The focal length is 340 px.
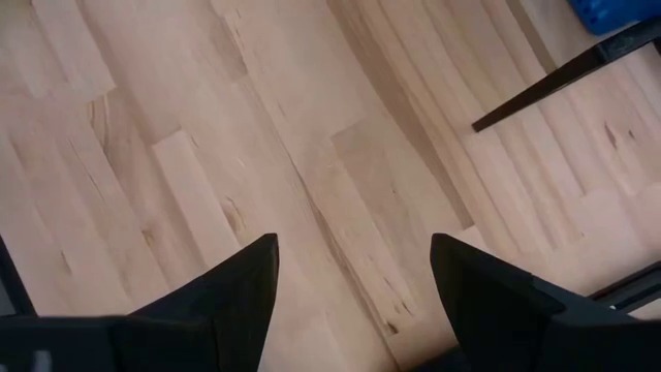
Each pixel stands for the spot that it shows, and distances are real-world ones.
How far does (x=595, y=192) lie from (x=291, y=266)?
0.326 m

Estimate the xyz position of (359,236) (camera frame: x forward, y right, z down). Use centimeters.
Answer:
(35.6, 3.4, 5.0)

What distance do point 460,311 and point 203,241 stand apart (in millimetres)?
325

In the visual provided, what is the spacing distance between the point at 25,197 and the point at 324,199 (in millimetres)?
341

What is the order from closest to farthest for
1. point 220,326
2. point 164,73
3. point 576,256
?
point 220,326, point 576,256, point 164,73

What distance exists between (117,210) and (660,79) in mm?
595

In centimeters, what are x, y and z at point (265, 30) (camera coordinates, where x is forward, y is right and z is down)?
(36.9, -6.8, -17.4)

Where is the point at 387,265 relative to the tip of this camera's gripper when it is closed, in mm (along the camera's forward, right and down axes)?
(244, 52, 62)

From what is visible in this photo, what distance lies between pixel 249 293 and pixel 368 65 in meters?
0.332

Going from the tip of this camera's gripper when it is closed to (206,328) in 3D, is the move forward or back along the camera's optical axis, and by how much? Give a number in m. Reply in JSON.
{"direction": "back", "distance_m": 0.054}

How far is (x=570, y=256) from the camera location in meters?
0.344

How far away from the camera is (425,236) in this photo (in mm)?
352

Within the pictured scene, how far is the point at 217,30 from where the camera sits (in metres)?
0.372

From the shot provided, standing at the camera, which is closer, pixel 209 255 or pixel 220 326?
pixel 220 326

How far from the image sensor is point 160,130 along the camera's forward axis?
14.64 inches

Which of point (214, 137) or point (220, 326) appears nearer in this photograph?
point (220, 326)

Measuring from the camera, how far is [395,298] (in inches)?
13.85

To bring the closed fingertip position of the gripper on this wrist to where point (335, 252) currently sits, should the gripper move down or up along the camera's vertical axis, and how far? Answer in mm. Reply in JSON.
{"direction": "down", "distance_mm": 49}

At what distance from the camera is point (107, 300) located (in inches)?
14.51

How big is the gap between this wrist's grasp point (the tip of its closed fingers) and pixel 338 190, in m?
0.250

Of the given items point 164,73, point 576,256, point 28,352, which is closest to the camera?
point 28,352

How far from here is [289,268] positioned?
0.359 metres

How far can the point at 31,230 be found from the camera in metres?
0.376

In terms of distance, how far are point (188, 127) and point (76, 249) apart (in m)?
0.186

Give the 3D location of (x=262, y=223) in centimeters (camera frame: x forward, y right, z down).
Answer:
(36.2, -7.0, 3.8)

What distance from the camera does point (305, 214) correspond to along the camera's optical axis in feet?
1.181

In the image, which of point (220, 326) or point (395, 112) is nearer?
point (220, 326)
